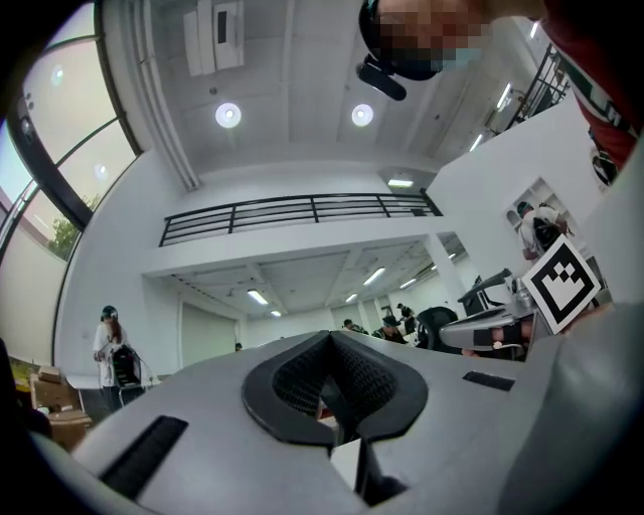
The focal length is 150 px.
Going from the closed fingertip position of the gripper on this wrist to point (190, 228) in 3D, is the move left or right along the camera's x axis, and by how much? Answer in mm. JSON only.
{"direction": "left", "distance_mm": 2526}

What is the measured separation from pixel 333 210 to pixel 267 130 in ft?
9.949

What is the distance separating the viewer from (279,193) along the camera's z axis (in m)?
3.019

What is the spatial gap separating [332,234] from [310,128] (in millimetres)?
3563

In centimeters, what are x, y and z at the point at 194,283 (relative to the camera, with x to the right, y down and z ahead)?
(-289.0, 59.7, 272.3)

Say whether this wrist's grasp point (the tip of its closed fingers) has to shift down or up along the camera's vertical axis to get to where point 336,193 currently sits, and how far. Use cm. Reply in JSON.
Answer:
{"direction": "up", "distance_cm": 133.7}

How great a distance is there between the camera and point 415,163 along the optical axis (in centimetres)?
424.6

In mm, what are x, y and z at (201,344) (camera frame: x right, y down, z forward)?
(-3083, 2207, 2843)

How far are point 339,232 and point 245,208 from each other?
6.093ft

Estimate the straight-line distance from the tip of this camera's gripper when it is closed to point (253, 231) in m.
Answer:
2.333

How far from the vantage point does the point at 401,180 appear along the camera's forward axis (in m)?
5.171

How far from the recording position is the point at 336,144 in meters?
3.994

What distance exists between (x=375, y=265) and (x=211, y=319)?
5.008 metres

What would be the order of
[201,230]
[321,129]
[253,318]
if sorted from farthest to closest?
[253,318] > [321,129] > [201,230]

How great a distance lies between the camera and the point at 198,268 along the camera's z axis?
1.901 metres

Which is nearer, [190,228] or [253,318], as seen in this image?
[190,228]

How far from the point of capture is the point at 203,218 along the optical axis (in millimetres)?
2370

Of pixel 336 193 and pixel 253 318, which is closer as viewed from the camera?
pixel 336 193

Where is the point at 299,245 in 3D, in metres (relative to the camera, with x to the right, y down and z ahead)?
(-0.373, -0.147, 2.139)

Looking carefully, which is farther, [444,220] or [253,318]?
[253,318]

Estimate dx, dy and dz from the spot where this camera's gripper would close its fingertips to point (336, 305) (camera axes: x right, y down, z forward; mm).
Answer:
(515, 2267, 6841)

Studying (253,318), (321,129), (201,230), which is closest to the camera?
(201,230)

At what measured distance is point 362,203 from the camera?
3.092 meters

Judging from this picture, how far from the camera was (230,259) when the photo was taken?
1909 mm

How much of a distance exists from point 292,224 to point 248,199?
1.215 metres

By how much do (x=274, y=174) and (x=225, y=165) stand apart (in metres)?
1.268

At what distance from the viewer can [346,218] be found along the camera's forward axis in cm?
284.8
